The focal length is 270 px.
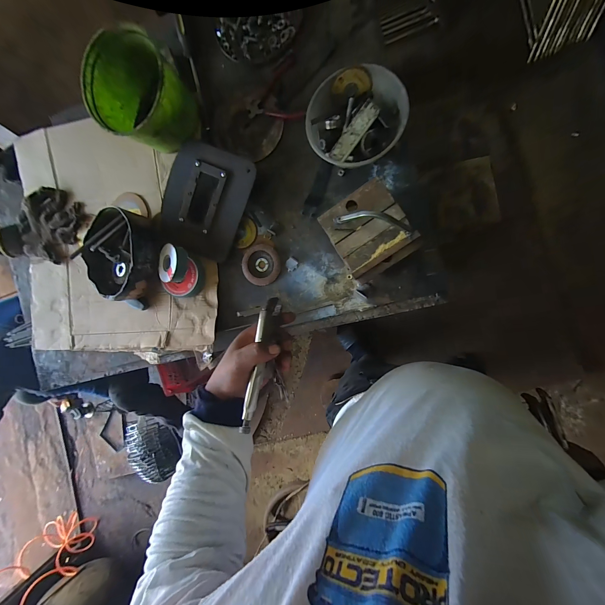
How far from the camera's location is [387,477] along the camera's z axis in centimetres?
19.9

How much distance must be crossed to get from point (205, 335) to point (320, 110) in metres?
0.49

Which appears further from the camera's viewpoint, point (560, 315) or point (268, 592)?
point (560, 315)

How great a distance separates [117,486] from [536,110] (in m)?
2.77

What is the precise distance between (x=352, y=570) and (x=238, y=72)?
2.601ft

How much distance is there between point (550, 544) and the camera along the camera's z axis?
0.16m

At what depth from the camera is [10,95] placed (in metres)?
1.24

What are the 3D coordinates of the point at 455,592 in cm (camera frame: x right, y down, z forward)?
(7.5, 14.1, 13.1)

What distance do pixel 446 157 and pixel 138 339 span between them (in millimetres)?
1394

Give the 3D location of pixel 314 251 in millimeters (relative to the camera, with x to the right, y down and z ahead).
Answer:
(25, -103, 552)

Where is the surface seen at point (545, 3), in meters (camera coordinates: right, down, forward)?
(0.960, -1.184, 1.067)

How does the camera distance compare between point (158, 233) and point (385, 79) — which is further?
point (158, 233)

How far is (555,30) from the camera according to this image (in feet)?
3.46

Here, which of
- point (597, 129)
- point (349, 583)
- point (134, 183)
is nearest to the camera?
point (349, 583)

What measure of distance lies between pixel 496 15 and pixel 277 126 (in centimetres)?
134.1

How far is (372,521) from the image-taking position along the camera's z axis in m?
0.17

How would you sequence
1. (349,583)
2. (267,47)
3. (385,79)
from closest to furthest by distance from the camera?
(349,583) → (385,79) → (267,47)

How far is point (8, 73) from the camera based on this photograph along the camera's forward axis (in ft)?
3.93

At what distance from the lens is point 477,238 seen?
3.948 feet

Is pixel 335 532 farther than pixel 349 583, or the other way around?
pixel 335 532

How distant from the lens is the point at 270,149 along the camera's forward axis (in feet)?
1.85

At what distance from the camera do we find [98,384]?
104.0cm

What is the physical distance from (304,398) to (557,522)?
49.38 inches
